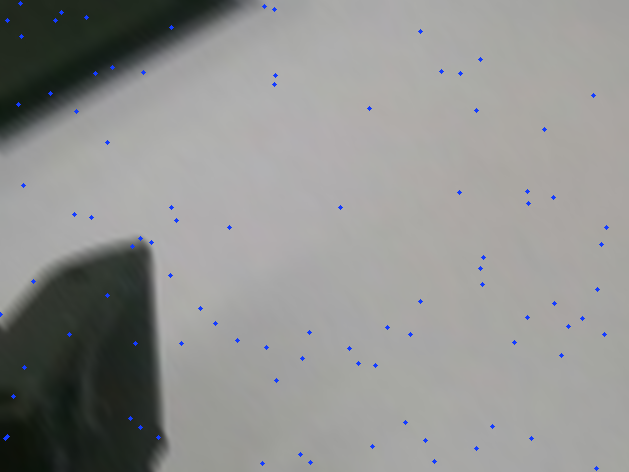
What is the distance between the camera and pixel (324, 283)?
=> 20.0 centimetres
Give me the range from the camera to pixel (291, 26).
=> 24.9 centimetres
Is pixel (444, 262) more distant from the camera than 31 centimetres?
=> no
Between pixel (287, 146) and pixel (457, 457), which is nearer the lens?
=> pixel (457, 457)
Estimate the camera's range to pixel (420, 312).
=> 20.3 centimetres
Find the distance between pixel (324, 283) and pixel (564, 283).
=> 6.3 centimetres
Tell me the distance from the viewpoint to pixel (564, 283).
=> 22.1 centimetres
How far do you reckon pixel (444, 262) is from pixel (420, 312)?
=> 1.7 centimetres
